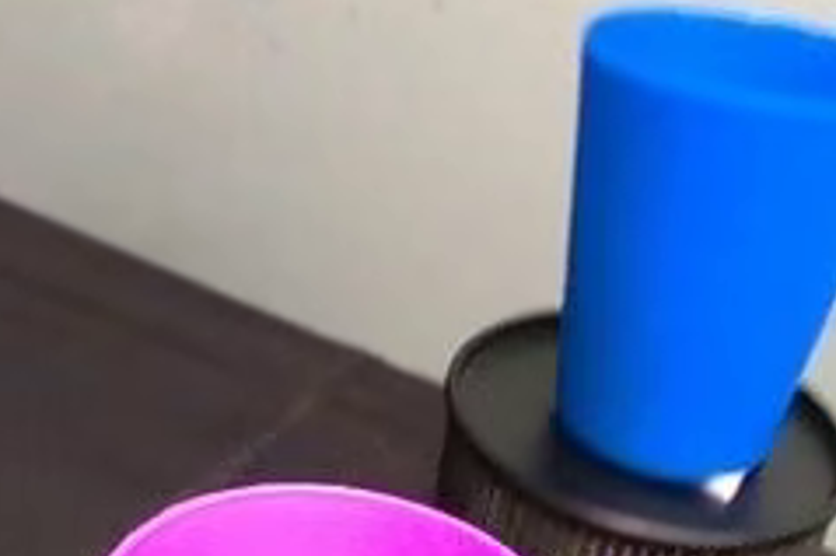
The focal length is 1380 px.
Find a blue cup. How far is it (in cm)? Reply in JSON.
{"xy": [736, 138], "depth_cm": 23.6}
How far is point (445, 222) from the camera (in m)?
0.792
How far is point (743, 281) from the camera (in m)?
0.250
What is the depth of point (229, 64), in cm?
85.9
